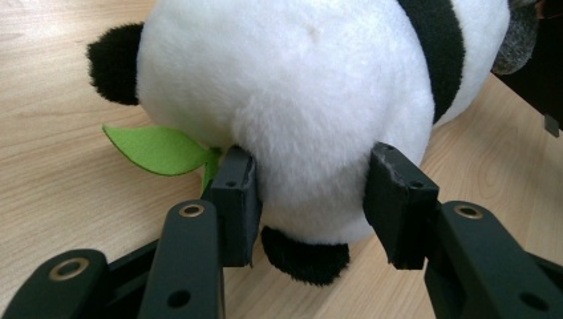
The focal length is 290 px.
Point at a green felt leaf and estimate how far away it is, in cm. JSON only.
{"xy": [161, 149], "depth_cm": 9.7}
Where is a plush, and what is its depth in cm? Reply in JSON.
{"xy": [302, 80], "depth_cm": 7.9}
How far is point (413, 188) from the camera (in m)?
0.069
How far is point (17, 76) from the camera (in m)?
0.155
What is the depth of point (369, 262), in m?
0.174
